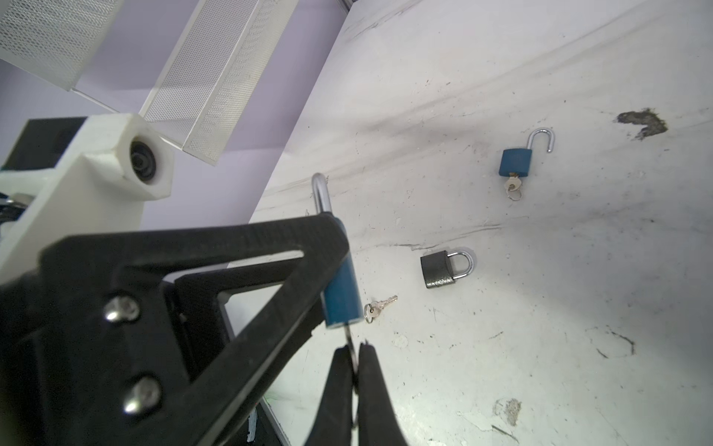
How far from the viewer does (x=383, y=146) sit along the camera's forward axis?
1.232ft

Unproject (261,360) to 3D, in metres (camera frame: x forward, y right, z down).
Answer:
(0.066, -0.024, 0.036)

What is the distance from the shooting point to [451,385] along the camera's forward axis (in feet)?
0.745

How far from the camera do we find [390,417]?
0.062 meters

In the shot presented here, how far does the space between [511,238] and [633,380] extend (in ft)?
0.375

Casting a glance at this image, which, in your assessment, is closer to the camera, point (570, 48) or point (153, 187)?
point (153, 187)

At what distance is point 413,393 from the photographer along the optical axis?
0.797 feet

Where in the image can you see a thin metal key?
(349, 335)

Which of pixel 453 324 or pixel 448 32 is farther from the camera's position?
pixel 448 32

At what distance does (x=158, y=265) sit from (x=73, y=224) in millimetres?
57

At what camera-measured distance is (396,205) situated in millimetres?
327

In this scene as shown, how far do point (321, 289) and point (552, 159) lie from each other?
0.872ft

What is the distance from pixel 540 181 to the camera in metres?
0.238

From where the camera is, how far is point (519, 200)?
243 millimetres

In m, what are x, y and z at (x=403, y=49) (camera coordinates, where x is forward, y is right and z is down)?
(0.419, 0.086, -0.260)

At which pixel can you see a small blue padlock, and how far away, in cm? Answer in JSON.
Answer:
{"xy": [515, 162], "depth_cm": 24.8}

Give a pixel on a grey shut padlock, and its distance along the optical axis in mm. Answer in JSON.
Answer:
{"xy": [437, 268], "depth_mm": 256}

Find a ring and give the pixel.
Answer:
[380, 305]

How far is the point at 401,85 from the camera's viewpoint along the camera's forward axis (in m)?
0.394

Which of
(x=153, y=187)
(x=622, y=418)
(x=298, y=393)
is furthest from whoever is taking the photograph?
(x=298, y=393)

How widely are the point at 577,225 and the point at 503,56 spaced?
209mm
